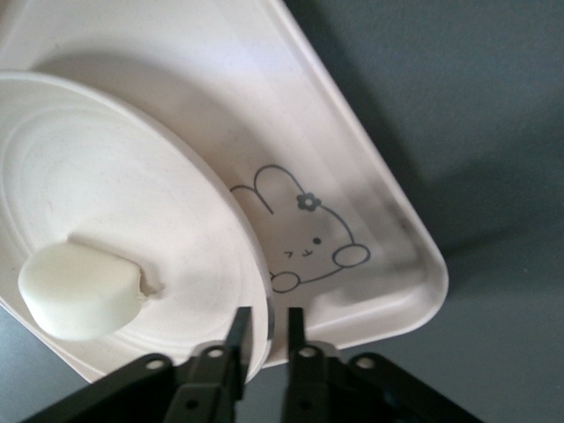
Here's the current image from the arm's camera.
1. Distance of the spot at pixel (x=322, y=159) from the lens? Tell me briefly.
13.3 cm from the camera.
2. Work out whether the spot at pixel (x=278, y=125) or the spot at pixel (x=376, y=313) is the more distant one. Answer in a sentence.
The spot at pixel (x=376, y=313) is more distant.
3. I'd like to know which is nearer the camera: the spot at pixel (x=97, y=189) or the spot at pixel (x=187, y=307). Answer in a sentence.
The spot at pixel (x=97, y=189) is closer.
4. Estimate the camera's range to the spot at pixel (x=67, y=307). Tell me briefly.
Depth: 17.1 cm.
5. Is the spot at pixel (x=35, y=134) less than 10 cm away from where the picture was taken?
no
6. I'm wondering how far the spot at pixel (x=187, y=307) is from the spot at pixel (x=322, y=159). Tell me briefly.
approx 12.4 cm
